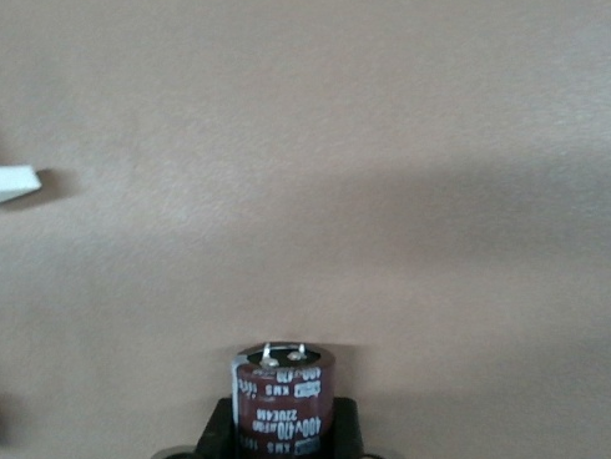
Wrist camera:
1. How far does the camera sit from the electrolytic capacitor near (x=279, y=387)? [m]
Estimated at 0.124 metres.
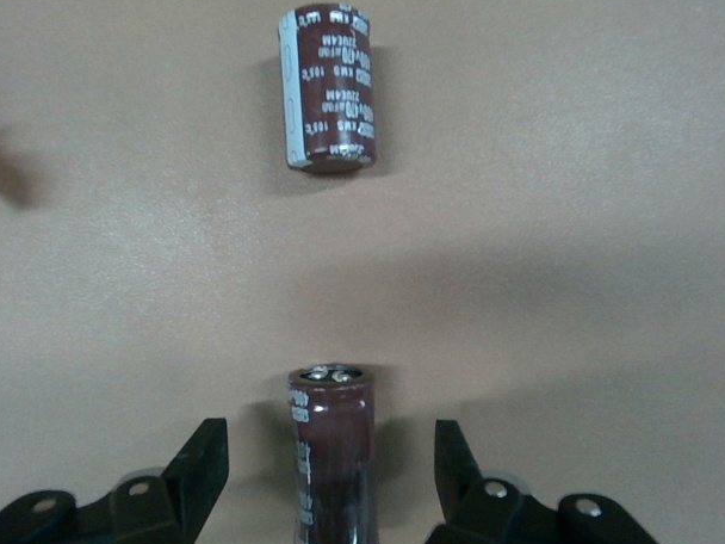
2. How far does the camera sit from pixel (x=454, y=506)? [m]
Estimated at 0.122 metres.
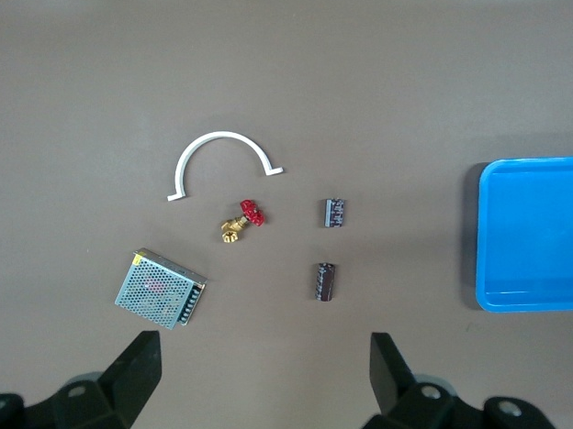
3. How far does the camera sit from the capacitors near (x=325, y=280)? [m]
Estimated at 0.611 metres.
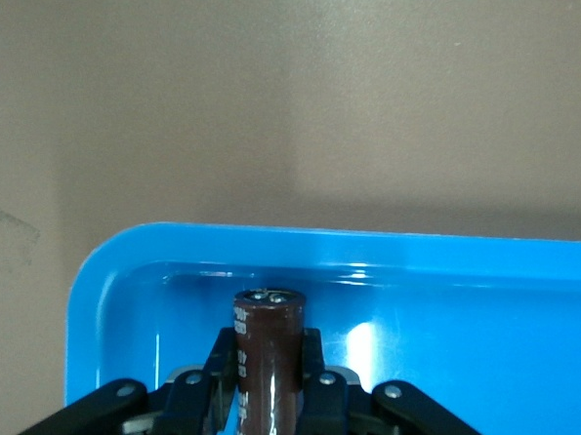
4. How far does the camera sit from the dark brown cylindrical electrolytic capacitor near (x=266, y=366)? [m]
Estimated at 0.140 metres.
